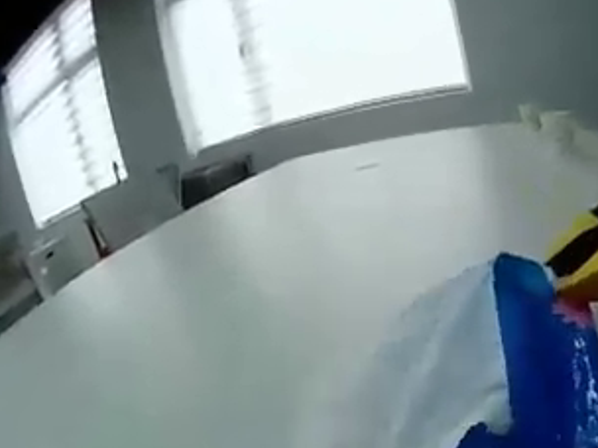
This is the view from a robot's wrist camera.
<question>what is distance between the spot at (522,228) and the spot at (449,30)
Use meters. Roughly is fine. Digits only.</question>
<answer>1.9</answer>
<question>Depth to the spot at (543,421), please. Use meters. Roughly is fine. Digits only.</question>
<answer>0.1</answer>
<question>am i right that the spot at (449,30) is further from camera than the spot at (522,228)
Return a boolean.</question>
<answer>true</answer>
<question>If you measured from the camera, would the spot at (128,81) or the spot at (298,177) be closer?</question>
<answer>spot at (298,177)</answer>
<question>Is it the case that the spot at (81,120) lies farther from the camera than the spot at (266,160)? Return a boolean.</question>
<answer>true</answer>
<question>Work out how far the spot at (81,120) is from the spot at (128,81). Use meters. Roughly is fine. Digits only.</question>
<answer>0.8</answer>
<question>Give me the direct distance from the spot at (266,160) to the spot at (543,421). Use meters. Roughly is fine. Digits only.</question>
<answer>2.5</answer>
